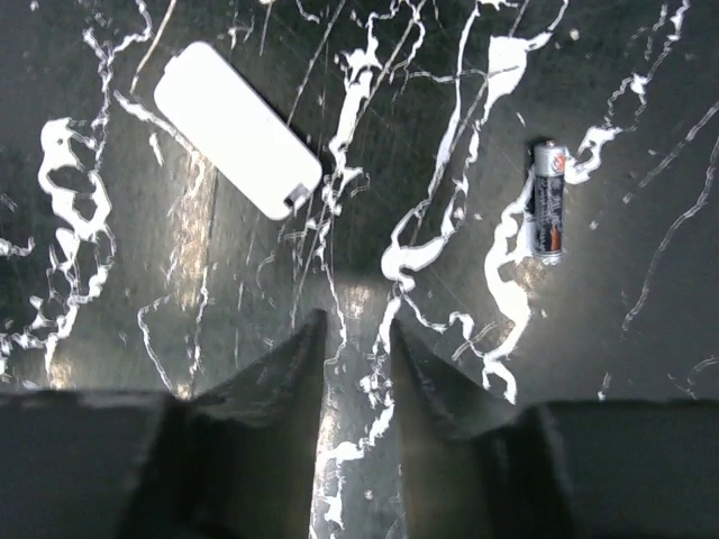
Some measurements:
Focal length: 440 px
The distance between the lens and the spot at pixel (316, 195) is 16.2 centimeters.
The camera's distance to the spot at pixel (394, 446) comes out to 20.8 centimeters.
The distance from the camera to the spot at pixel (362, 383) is 19.4 centimeters.
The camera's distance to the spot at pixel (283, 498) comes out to 6.1 centimeters.
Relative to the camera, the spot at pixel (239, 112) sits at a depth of 15.1 centimeters.
